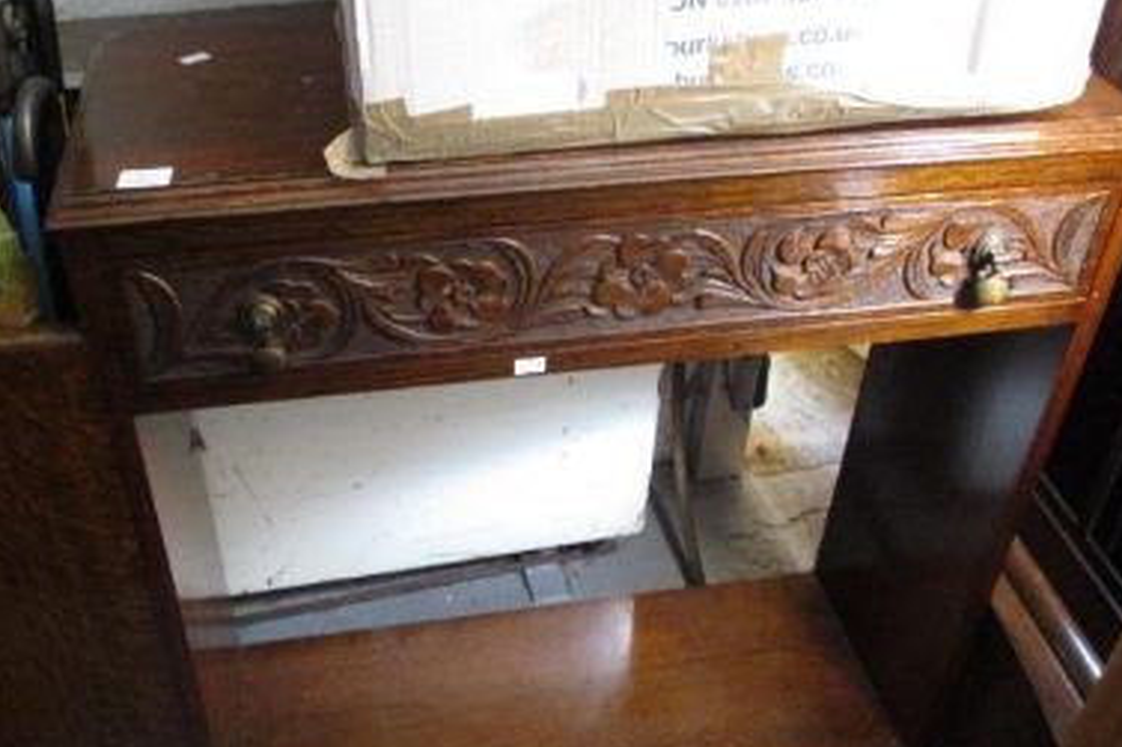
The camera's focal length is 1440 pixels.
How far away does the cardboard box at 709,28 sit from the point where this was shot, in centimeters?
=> 104.0 cm
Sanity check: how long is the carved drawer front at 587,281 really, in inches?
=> 29.8 in
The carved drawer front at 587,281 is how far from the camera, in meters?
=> 1.124 m
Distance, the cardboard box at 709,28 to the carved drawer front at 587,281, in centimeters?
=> 21.0 cm
